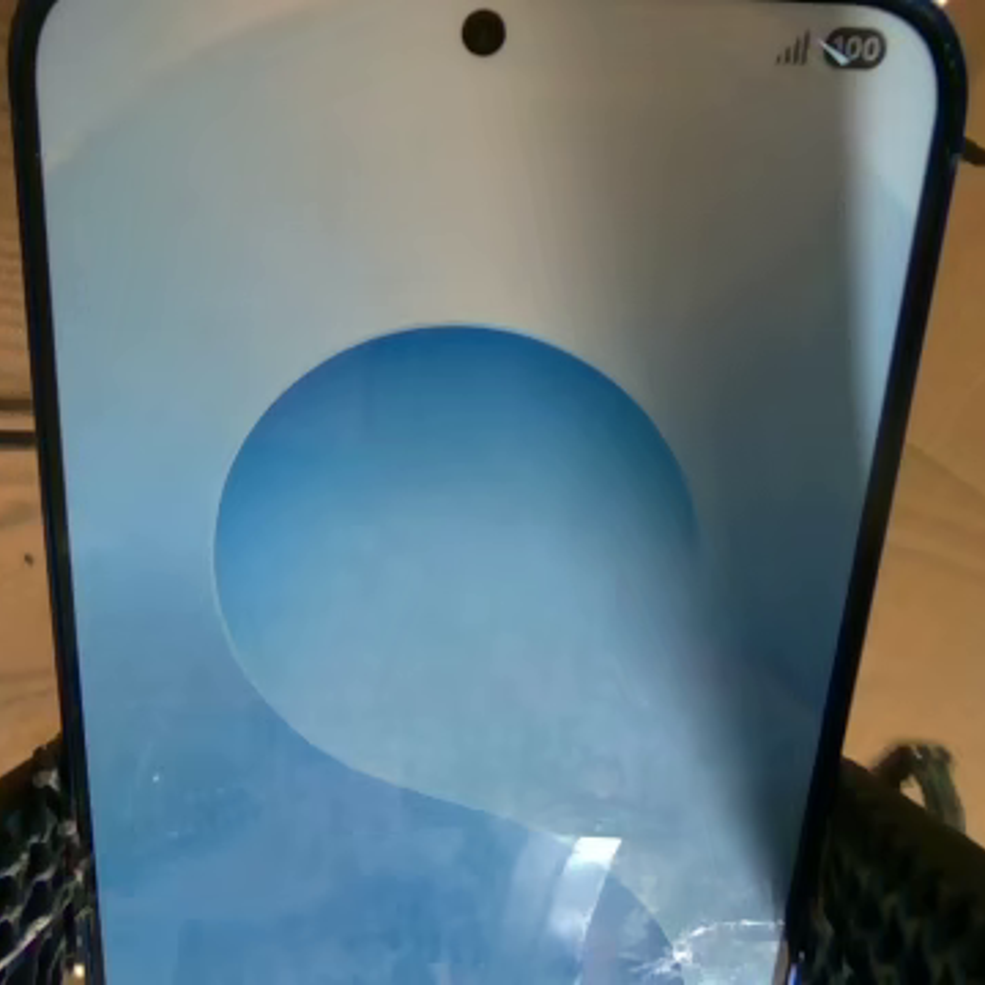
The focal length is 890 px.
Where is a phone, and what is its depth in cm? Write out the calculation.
Pixel: (480, 261)
Edges: (45, 492), (890, 492)
Span in the image = 890 − 45 = 845 px
Real span ≈ 7.4 cm
Distance = focal length × real span / span in the image = 890 × 7.4 / 845 = 7.8 cm
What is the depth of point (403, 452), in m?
0.077
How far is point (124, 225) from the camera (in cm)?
7.2
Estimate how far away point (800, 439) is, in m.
0.076
